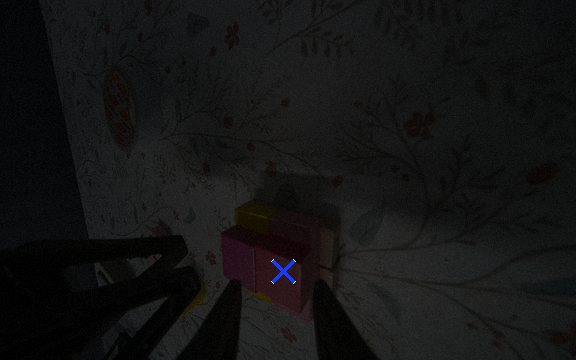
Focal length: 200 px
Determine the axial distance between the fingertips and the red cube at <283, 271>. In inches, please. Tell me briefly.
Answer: I'd say 0.5 inches.
